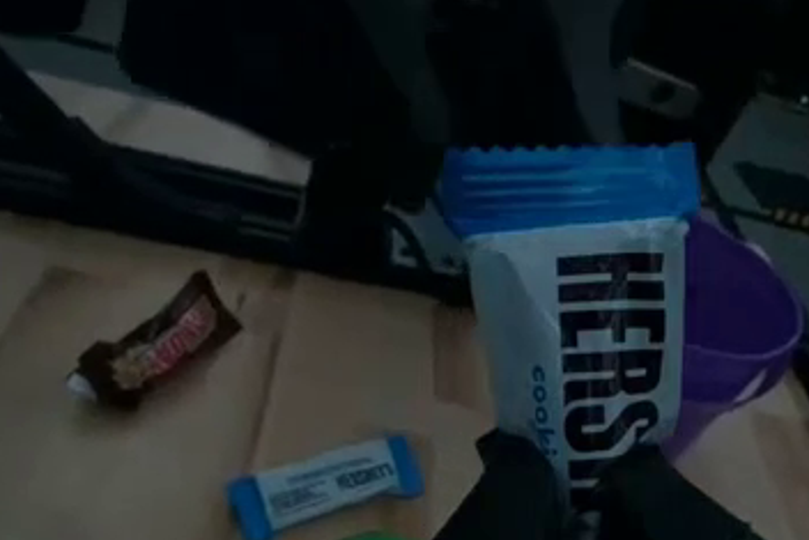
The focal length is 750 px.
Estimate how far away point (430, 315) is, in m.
0.506
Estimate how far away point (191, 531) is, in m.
0.337
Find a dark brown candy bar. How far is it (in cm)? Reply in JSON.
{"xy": [122, 368], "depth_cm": 36.6}
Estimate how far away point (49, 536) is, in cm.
31.6
